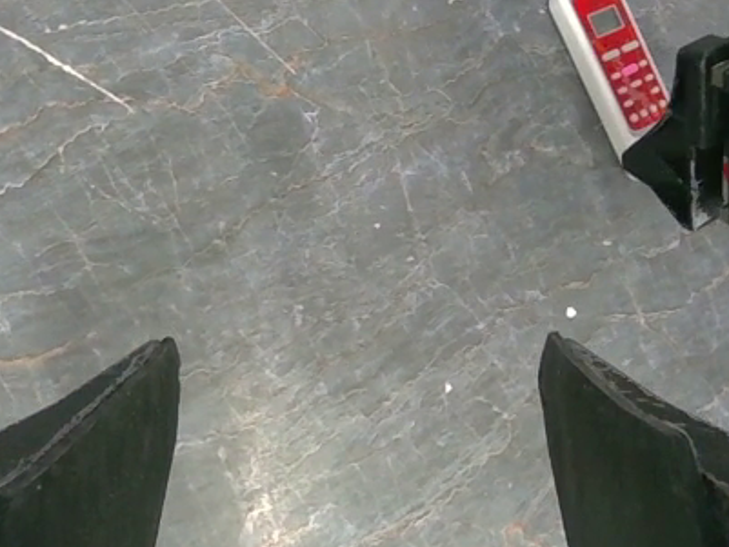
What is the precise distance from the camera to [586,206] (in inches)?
19.30

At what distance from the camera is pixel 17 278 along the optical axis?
346 millimetres

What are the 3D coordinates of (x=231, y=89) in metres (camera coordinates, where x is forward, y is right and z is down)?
(0.401, -0.068, -0.094)

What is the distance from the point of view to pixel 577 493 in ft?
0.447

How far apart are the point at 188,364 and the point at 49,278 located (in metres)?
0.073

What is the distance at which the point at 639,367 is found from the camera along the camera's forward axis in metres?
0.490

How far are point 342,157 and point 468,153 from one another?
0.265 feet

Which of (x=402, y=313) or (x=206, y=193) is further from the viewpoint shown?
(x=402, y=313)

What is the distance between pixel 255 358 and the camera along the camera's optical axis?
387 millimetres

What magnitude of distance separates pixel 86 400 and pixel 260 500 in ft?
0.917

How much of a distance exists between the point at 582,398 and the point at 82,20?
329mm

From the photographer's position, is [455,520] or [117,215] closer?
[117,215]

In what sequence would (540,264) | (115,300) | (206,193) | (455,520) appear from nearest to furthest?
(115,300) → (206,193) → (455,520) → (540,264)

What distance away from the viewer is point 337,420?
1.314 feet

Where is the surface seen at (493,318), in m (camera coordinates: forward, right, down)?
(0.449, 0.074, 0.026)

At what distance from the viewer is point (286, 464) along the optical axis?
0.386 meters

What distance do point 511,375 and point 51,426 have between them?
1.214ft

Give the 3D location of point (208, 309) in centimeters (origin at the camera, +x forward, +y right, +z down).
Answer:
(38.0, -7.6, 1.7)

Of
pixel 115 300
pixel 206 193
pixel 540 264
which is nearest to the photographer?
pixel 115 300

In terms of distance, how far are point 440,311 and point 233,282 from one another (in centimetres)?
11.8

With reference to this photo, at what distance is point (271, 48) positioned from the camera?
414 millimetres

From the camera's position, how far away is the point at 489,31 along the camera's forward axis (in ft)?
1.565

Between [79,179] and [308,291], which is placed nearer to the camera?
[79,179]
